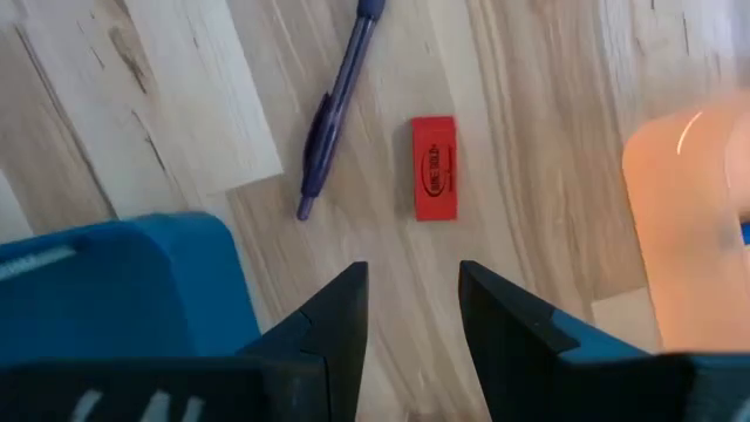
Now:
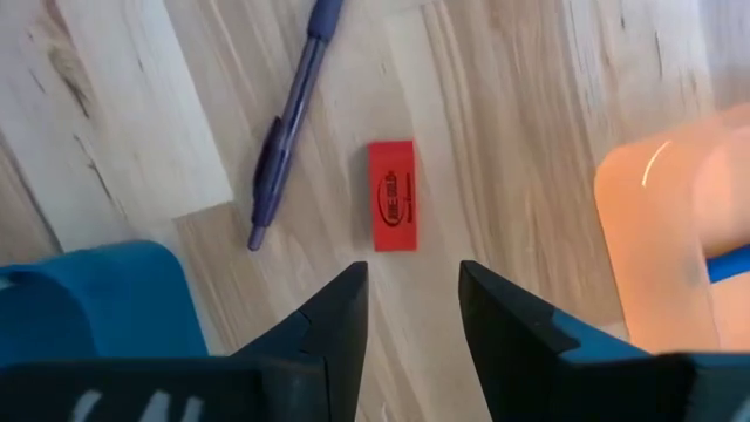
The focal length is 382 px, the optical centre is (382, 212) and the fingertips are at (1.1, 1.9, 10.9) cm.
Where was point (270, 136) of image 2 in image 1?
[319, 112]
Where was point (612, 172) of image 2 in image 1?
[642, 145]
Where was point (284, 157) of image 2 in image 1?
[333, 131]
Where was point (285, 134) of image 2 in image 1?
[334, 109]
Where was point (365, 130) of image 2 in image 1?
[409, 106]
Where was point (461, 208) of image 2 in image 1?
[497, 181]
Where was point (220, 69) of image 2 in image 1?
[272, 47]
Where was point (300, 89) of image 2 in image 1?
[350, 67]
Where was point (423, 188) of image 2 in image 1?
[462, 162]
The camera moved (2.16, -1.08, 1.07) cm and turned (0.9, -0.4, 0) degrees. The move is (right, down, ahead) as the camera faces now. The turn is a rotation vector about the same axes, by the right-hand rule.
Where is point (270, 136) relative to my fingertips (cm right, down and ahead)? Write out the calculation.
In image 1: (319, 112)
Lens distortion: small
Corrected for the turn = (319, 112) rotated by (-0.9, 0.4, 0) degrees = (322, 118)
Parallax in x = 322 - 270 = 52 px
Pixels from centre = 322 - 382 = -60 px
Depth = (focal length × move right - pixels from centre × move ahead) / parallax = (382 × 2.16 - (-60) × 1.07) / 52 = (825.12 - (-64.2)) / 52 = 889.32 / 52 = 17.1 cm
Right of the camera = (x - centre x) × depth / focal length = (270 - 382) × 17.1 / 382 = -5.0 cm
Down from the camera = (y - centre y) × depth / focal length = (136 - 212) × 17.1 / 382 = -3.4 cm
From the fingertips = (right, down, depth) - fingertips = (-5.0, -3.4, 17.1) - (1.1, 1.9, 10.9) = (-6.1, -5.3, 6.2) cm
Between the fingers? no
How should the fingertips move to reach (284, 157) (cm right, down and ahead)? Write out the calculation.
In image 1: (333, 131)
Lens distortion: small
Corrected for the turn = (333, 131) rotated by (-0.9, 0.4, 0) degrees = (336, 137)
Parallax in x = 336 - 284 = 52 px
Pixels from centre = 336 - 382 = -46 px
Depth = (focal length × move right - pixels from centre × move ahead) / parallax = (382 × 2.16 - (-46) × 1.07) / 52 = (825.12 - (-49.22)) / 52 = 874.34 / 52 = 16.8 cm
Right of the camera = (x - centre x) × depth / focal length = (284 - 382) × 16.8 / 382 = -4.3 cm
Down from the camera = (y - centre y) × depth / focal length = (157 - 212) × 16.8 / 382 = -2.4 cm
From the fingertips = (right, down, depth) - fingertips = (-4.3, -2.4, 16.8) - (1.1, 1.9, 10.9) = (-5.4, -4.3, 5.9) cm
Between the fingers? no
